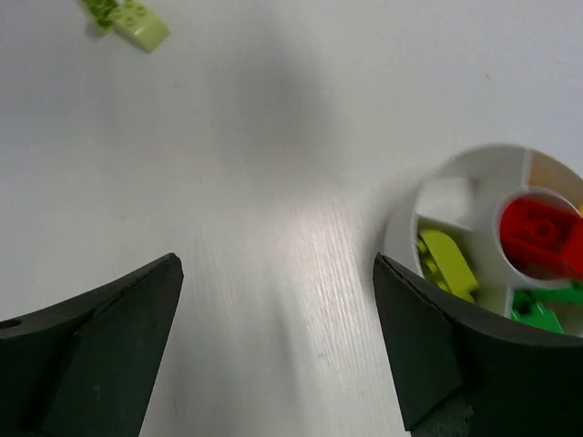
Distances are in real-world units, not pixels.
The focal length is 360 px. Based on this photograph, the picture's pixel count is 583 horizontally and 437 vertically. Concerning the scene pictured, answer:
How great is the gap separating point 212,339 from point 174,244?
0.300 ft

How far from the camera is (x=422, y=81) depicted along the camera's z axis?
0.38m

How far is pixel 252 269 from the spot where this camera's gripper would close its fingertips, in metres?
0.18

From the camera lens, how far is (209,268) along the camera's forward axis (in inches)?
12.68

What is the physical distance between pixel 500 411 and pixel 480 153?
0.800 ft

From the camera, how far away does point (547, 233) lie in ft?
0.70

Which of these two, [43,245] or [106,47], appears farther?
[106,47]

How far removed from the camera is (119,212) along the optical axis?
0.33m

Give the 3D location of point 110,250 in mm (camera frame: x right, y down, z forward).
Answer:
(-164, 24, 321)

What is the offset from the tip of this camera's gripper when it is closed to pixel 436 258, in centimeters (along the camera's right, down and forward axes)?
(10.5, 0.7, 9.2)

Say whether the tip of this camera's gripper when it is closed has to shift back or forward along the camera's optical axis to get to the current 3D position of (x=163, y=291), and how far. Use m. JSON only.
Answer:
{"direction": "back", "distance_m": 0.020}

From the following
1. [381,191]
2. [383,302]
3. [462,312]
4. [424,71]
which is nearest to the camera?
[462,312]

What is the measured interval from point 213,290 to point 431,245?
18.6 centimetres

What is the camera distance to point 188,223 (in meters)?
0.33

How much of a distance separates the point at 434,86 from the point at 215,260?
28.9cm

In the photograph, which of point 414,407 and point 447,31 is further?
point 447,31

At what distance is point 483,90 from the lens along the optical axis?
14.89 inches

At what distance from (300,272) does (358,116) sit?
169 mm

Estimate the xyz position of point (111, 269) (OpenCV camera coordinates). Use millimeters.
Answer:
(-161, 41, 317)

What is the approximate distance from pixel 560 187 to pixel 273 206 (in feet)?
0.76

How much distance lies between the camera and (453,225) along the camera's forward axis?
0.801 feet

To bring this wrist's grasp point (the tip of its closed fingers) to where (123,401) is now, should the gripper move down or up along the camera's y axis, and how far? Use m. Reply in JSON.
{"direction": "down", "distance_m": 0.034}

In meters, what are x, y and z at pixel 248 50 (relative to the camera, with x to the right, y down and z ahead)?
(-0.046, -0.183, 0.375)

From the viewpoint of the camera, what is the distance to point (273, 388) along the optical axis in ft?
0.99

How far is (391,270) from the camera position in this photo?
0.415 ft

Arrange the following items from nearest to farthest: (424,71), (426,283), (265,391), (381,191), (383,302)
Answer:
(426,283) → (383,302) → (265,391) → (381,191) → (424,71)
